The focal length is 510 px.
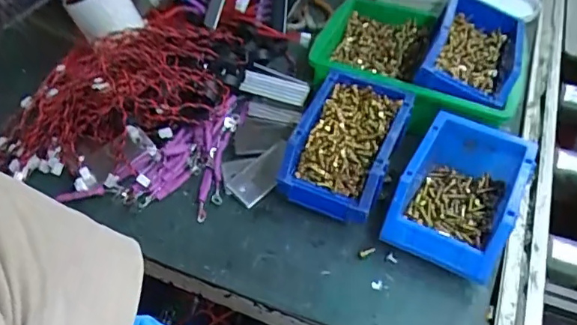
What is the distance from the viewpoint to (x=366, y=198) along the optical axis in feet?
1.661

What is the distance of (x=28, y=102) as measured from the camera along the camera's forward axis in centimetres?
62.1

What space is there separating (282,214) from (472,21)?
356 mm

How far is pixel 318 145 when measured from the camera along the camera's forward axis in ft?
1.796

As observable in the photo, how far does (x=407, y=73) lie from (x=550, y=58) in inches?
13.19

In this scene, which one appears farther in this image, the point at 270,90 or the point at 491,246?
the point at 270,90

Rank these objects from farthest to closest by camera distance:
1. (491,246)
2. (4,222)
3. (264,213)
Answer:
1. (264,213)
2. (491,246)
3. (4,222)

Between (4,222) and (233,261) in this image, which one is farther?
(233,261)

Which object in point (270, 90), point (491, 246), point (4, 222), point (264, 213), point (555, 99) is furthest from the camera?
point (555, 99)

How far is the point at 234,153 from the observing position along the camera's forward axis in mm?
598

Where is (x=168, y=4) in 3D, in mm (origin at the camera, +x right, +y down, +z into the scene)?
(-173, -228, 739)

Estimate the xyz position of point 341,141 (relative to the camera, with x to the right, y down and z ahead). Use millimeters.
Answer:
(56, -22, 546)

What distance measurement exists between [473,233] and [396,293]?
0.102m

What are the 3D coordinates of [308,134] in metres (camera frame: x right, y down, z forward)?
(0.021, -0.030, 0.541)

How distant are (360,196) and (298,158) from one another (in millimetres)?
78

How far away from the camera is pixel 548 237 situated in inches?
22.77

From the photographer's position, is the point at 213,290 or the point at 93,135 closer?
the point at 213,290

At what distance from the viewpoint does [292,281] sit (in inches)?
19.56

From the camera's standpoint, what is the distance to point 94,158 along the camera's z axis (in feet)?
1.980

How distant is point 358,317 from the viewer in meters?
0.467

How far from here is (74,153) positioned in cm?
57.2

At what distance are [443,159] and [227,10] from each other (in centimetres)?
37.8

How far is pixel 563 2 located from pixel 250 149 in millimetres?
874
